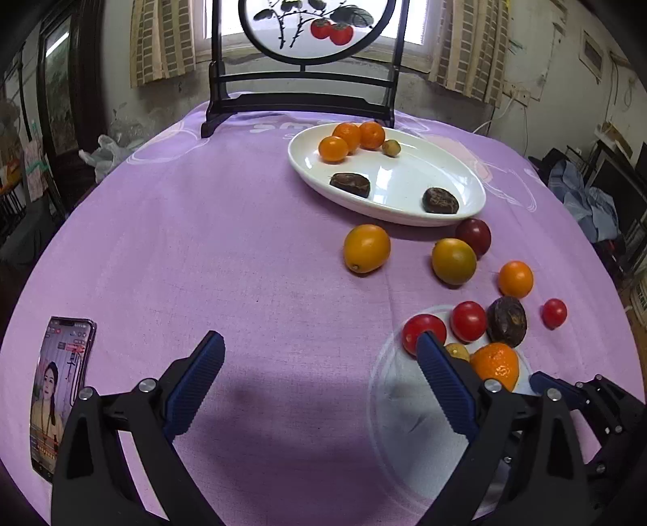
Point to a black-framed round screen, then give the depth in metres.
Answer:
[299, 105], 0.408 metres

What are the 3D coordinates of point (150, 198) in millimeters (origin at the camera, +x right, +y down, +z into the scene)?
(-204, -82, 240)

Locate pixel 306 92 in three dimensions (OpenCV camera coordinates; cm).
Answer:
(-5.8, -75.0, 88.0)

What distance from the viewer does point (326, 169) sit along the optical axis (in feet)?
0.956

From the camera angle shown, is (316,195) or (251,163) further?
(251,163)

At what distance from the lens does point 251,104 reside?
1.328 feet

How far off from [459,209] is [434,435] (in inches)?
9.53

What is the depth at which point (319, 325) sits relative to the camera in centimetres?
16.6

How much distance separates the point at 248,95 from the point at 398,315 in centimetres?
47.8

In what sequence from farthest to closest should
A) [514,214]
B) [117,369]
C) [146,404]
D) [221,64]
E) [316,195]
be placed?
[221,64]
[514,214]
[316,195]
[117,369]
[146,404]

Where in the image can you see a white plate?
(465, 202)

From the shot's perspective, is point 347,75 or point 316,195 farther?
point 347,75

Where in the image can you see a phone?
[61,389]

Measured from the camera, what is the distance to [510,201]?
303 mm

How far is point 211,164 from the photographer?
0.292 metres

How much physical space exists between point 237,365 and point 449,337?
151 mm

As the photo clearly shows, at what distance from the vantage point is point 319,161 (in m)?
0.301

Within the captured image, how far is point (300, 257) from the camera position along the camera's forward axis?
203mm

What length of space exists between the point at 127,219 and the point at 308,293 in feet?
0.735

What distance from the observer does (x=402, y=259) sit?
8.26 inches
